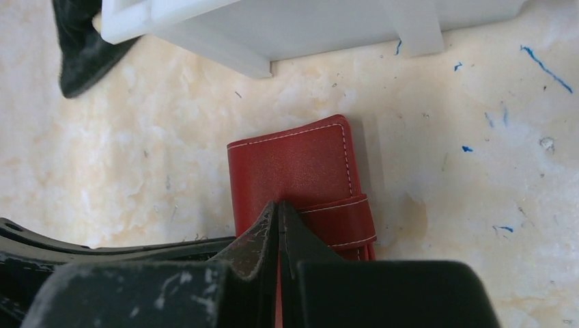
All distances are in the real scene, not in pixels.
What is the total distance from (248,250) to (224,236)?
0.376ft

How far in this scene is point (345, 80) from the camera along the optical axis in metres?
0.152

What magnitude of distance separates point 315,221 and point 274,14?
3.57 inches

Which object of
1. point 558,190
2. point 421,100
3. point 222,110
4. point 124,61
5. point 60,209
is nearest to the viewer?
point 558,190

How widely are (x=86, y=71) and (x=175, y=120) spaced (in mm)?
133

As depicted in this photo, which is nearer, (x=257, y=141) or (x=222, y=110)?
(x=257, y=141)

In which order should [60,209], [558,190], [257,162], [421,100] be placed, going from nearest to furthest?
[558,190]
[421,100]
[257,162]
[60,209]

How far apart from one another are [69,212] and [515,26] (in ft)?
1.305

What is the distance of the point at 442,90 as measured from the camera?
0.128 m

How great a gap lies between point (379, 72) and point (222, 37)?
77mm

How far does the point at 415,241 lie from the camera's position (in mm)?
132

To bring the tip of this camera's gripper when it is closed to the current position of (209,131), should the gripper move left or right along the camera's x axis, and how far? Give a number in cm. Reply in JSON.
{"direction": "left", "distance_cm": 5.2}

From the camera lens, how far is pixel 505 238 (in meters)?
0.115

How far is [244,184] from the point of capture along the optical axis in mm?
160

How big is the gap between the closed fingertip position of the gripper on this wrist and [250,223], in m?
0.023

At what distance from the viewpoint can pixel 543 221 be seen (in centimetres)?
10.9

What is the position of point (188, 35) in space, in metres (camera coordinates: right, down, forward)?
(-0.043, -0.055, 0.125)

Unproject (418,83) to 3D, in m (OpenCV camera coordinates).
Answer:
(0.059, -0.037, 0.133)

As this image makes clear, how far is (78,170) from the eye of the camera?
307 mm

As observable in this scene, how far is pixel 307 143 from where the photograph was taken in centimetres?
14.5

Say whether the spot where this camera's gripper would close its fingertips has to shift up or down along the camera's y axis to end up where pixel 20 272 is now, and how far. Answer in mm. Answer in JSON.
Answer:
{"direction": "down", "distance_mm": 20}

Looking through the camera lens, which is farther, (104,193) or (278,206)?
(104,193)

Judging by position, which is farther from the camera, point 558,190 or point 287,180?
point 287,180

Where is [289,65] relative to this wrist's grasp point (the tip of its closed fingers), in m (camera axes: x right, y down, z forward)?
(0.004, -0.079, 0.022)

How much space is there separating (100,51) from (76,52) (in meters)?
0.050

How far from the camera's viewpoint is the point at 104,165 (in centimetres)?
27.9

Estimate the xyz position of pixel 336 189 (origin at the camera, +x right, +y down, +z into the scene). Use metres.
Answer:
(0.021, 0.011, 0.137)
